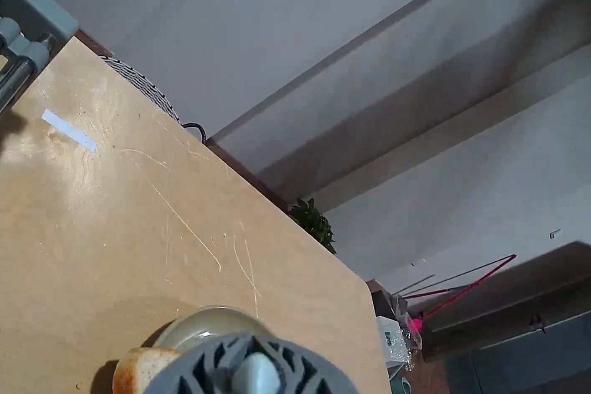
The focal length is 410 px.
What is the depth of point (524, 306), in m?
3.683
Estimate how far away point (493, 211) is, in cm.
231.0
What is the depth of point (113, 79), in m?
0.356
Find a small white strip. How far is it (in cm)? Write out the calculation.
Pixel: (49, 115)
Edge pixels: (43, 113), (96, 148)
Apparent span = sqrt((96 - 43)^2 + (148 - 113)^2) = 64 px
Real span ≈ 4.4 cm
Depth = focal length * real span / apparent span = 410 * 4.4 / 64 = 28.2 cm
